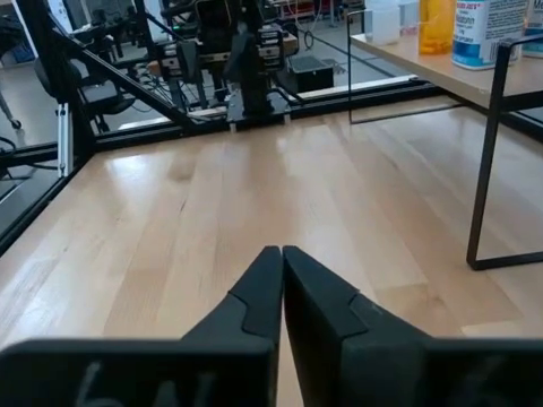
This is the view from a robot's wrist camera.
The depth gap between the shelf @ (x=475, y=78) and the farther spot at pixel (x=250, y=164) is 11.0 inches.
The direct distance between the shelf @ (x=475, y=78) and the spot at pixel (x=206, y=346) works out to 13.0 inches.
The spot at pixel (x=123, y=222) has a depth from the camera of 18.5 inches.
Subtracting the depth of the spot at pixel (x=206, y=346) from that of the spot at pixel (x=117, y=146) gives 27.7 inches.
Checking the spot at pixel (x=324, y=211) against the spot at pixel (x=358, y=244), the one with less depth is the spot at pixel (x=358, y=244).
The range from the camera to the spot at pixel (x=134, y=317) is 12.5 inches.
